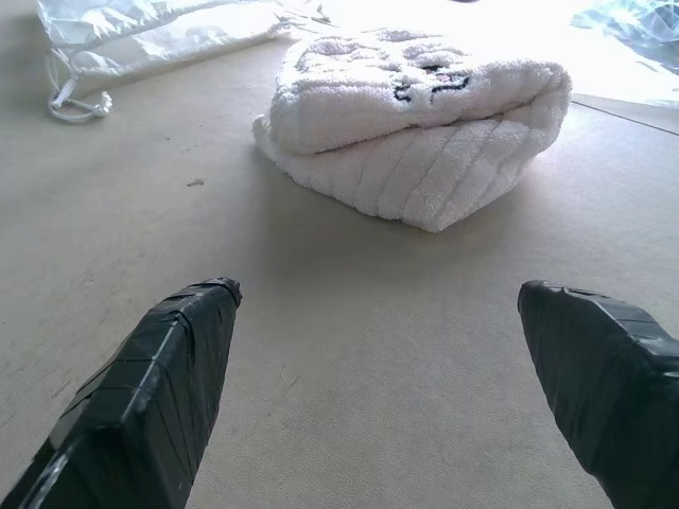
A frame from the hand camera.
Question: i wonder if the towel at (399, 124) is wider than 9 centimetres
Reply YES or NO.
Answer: YES.

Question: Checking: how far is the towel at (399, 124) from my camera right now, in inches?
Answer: 7.2 inches.

